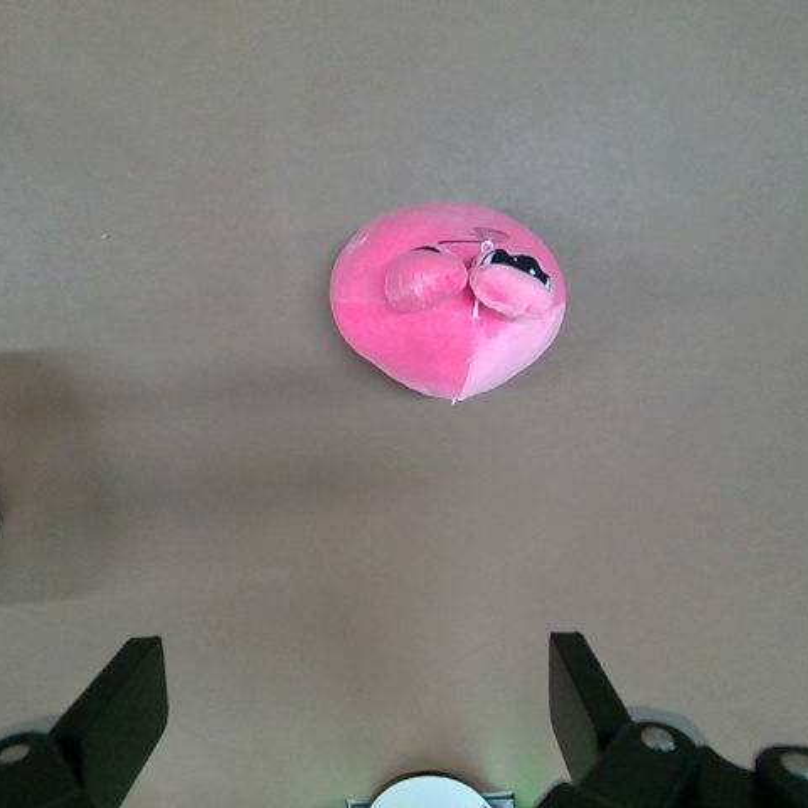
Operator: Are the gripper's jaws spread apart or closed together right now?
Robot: Spread apart
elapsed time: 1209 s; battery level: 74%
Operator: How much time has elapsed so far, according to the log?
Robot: 1209 s
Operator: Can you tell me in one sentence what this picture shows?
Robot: A round pink plush toy sits on a plain greyish surface, with the dark fingers of a gripper visible at the bottom of the view.
Operator: Which ways, and how much each, should the gripper shift so its fingertips land on the toy seen at x=448, y=320 in centimeters? Write numbers in words.
Robot: five centimetres to the right; nine centimetres up; thirty centimetres forward
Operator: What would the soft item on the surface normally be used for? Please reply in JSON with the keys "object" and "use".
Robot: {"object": "plush toy", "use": "playing with or cuddling"}
